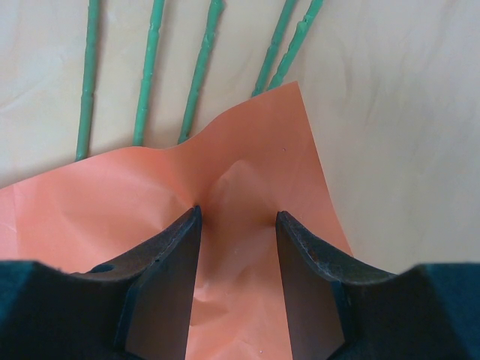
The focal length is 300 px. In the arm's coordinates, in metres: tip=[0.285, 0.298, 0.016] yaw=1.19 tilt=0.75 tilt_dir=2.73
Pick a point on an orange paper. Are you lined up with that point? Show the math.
Orange paper: pixel (250, 166)
Going straight down, the gripper lands at: (238, 215)
Gap right in the image ≈ 0.007 m
Gap up in the image ≈ 0.025 m
Image right, in the arm's axes = (cos(yaw), sin(yaw)) = (cos(1.19), sin(1.19)) = (0.372, 0.928)
Image up, in the arm's axes = (-sin(yaw), cos(yaw)) = (-0.928, 0.372)
Move = gap right × image right + gap up × image up = 0.007 × (0.372, 0.928) + 0.025 × (-0.928, 0.372) = (-0.021, 0.016) m
Target = tip + move = (0.285, 0.298) + (-0.021, 0.016) = (0.264, 0.314) m
Length of the move = √((-0.021)² + 0.016²) = 0.026 m
Lined up (within 0.02 m)? 0.026 ≥ 0.02, so no
